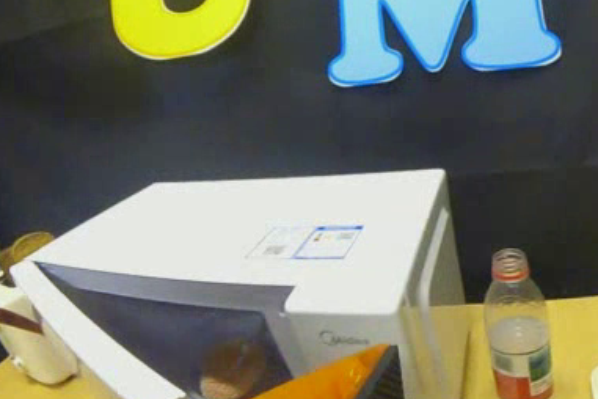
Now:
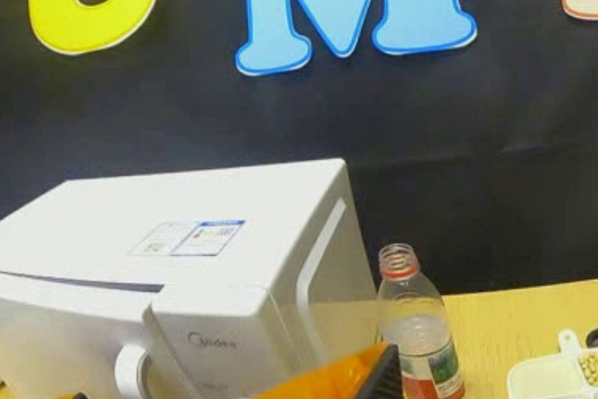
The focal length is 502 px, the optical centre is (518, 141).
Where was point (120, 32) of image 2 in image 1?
[210, 39]
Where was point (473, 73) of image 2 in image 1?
[557, 89]
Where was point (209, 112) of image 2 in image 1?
[300, 120]
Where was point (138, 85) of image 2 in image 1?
[227, 92]
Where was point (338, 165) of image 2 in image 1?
[439, 176]
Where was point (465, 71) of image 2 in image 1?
[549, 88]
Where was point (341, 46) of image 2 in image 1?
[431, 61]
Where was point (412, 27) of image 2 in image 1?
[500, 45]
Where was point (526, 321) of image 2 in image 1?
out of view
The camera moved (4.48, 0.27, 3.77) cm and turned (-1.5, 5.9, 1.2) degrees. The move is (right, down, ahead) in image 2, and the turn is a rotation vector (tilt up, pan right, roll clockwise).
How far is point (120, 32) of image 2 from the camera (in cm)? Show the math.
Match in image 1: (210, 39)
Lens distortion: too large to triangulate
Depth ≈ 54.7 cm
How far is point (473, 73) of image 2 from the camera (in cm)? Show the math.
Match in image 1: (557, 89)
Lens distortion: too large to triangulate
Depth ≈ 63.7 cm
